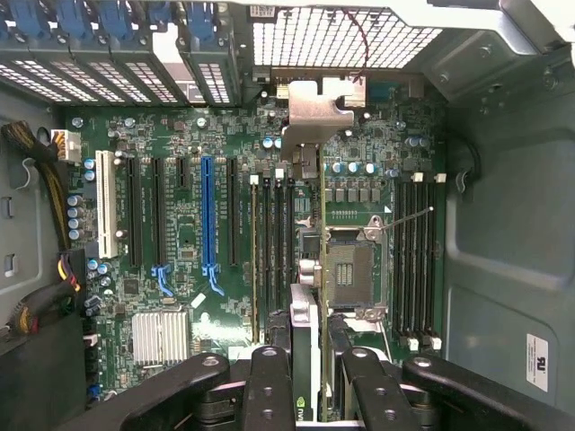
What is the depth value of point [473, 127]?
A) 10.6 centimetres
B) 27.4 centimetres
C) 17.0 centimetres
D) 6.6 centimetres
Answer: B)
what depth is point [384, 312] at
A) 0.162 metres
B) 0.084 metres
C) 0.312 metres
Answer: C)
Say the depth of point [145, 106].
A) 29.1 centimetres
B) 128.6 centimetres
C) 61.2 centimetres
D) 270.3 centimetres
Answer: A)
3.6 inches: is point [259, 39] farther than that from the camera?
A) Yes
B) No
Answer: A)
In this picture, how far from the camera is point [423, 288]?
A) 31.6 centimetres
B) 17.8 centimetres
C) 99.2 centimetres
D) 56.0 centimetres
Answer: A)
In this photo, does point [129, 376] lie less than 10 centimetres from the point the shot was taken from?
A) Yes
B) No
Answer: B)
